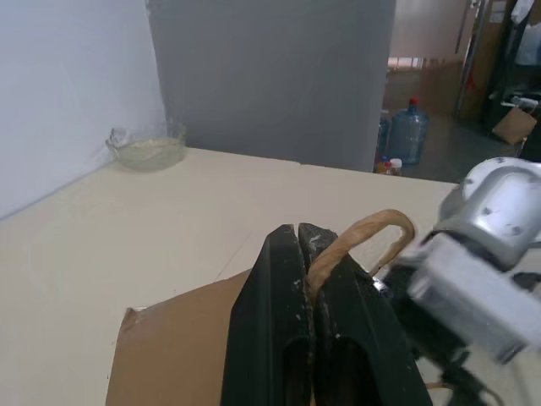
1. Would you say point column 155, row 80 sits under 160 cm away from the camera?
yes
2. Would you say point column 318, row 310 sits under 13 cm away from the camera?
yes
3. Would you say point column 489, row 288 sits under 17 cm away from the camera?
yes
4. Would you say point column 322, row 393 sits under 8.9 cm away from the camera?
yes
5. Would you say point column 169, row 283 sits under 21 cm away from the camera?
no
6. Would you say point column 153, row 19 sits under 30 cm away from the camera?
no
